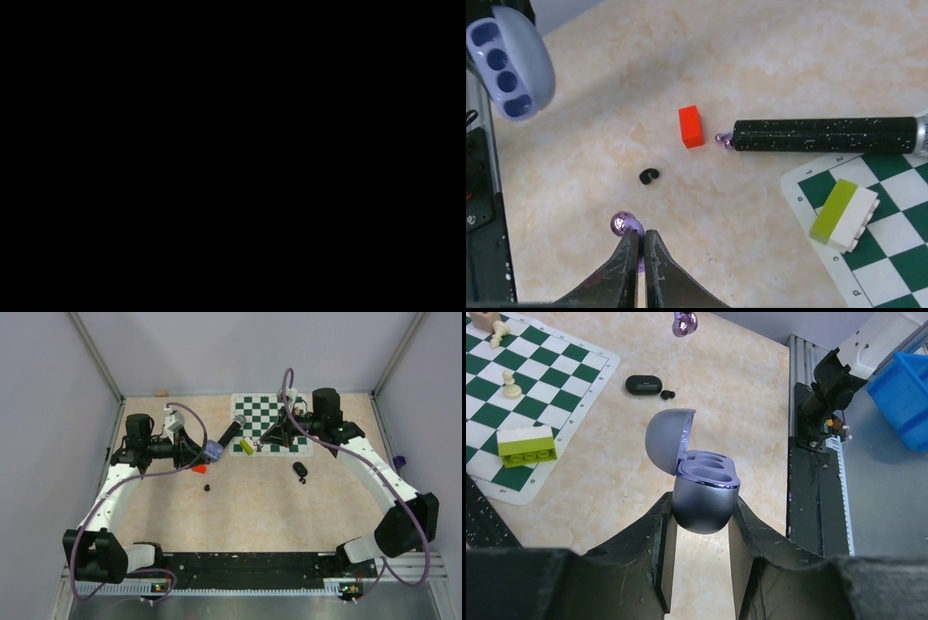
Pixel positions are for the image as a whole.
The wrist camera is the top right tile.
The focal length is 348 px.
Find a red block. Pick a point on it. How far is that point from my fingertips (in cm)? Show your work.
Where the fingertips would meet: pixel (643, 238), depth ≈ 14.9 cm
Red block: pixel (689, 125), depth ≈ 45.5 cm
Ahead = object depth − fingertip depth = 45.5 − 14.9 = 30.6 cm
Right of the fingertips ≈ 5.2 cm
Down from the fingertips ≈ -10.5 cm
Straight-line distance = √(ahead² + right² + down²) = √(30.6² + 5.2² + (-10.5)²) = 32.8 cm
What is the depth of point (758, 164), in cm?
43.0
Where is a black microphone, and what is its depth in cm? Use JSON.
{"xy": [825, 135], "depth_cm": 38.0}
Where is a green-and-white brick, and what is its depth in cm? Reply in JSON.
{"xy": [842, 213], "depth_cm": 34.6}
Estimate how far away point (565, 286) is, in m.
0.456
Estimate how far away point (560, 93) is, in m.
0.599
